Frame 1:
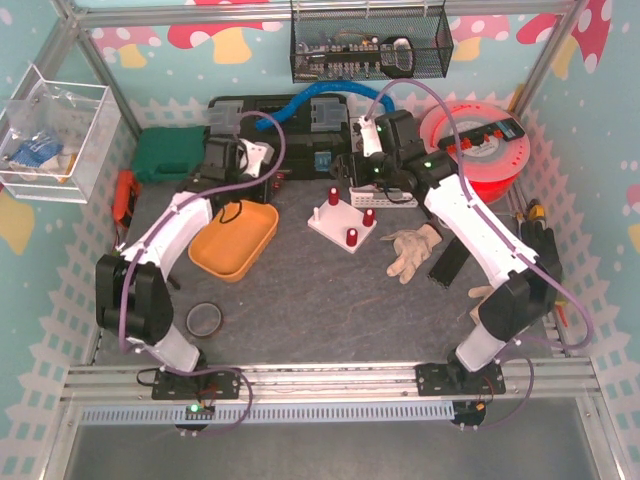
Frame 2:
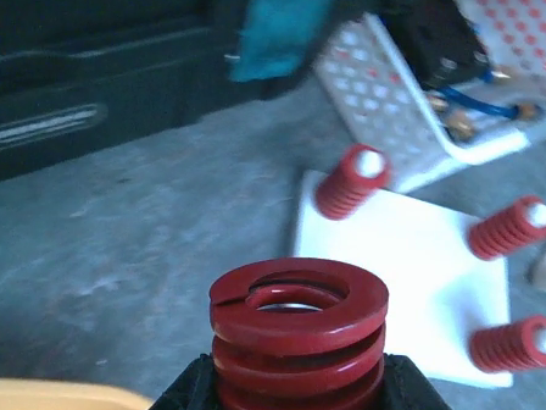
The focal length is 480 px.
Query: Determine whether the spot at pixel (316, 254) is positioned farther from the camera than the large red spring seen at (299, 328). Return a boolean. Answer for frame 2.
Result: true
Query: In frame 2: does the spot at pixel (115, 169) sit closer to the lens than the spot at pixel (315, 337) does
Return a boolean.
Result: false
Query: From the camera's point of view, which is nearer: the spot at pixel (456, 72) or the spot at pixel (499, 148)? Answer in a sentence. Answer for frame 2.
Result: In the depth comparison of the spot at pixel (456, 72) and the spot at pixel (499, 148), the closer one is the spot at pixel (499, 148).
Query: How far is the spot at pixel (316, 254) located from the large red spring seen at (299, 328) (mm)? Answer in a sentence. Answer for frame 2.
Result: The vector from the spot at pixel (316, 254) to the large red spring seen at (299, 328) has a length of 244 mm.
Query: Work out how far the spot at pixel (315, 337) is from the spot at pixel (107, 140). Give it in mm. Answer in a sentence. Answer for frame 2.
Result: In the real scene, the spot at pixel (315, 337) and the spot at pixel (107, 140) are separated by 272 mm, point to point.
